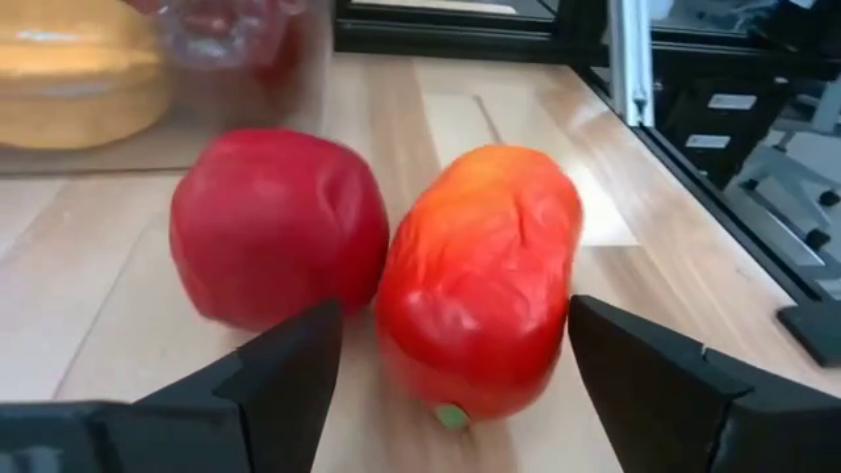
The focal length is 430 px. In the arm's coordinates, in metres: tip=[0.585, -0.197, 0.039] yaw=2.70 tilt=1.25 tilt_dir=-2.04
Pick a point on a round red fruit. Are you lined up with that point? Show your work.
Round red fruit: pixel (277, 225)
Where the gripper would land if it went straight down: (462, 314)
Error right in the picture ≈ -0.049 m
Error up in the picture ≈ 0.018 m
Picture right, in the arm's axes = (cos(yaw), sin(yaw)) = (cos(2.70), sin(2.70)) = (-0.904, 0.427)
Picture up, in the arm's axes = (-sin(yaw), cos(yaw)) = (-0.427, -0.904)
Move = error right × picture right + error up × picture up = -0.049 × (-0.904, 0.427) + 0.018 × (-0.427, -0.904) = (0.037, -0.037) m
New position = tip + move = (0.585, -0.197) + (0.037, -0.037) = (0.622, -0.234) m
Length of the move = √(0.037² + (-0.037)²) = 0.052 m
Lined up (within 0.02 m)? 0.052 ≥ 0.02, so no
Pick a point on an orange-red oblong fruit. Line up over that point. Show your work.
Orange-red oblong fruit: pixel (480, 284)
Where the gripper would land if it went straight down: (462, 314)
Error right in the picture ≈ 0.003 m
Error up in the picture ≈ 0.001 m
Picture right, in the arm's axes = (cos(yaw), sin(yaw)) = (cos(2.70), sin(2.70)) = (-0.904, 0.427)
Picture up, in the arm's axes = (-sin(yaw), cos(yaw)) = (-0.427, -0.904)
Move = error right × picture right + error up × picture up = 0.003 × (-0.904, 0.427) + 0.001 × (-0.427, -0.904) = (-0.003, 0.000) m
New position = tip + move = (0.585, -0.197) + (-0.003, 0.000) = (0.582, -0.197) m
Length of the move = √((-0.003)² + 0.000²) = 0.003 m
Lined up already (within 0.02 m)? 0.003 < 0.02, so yes
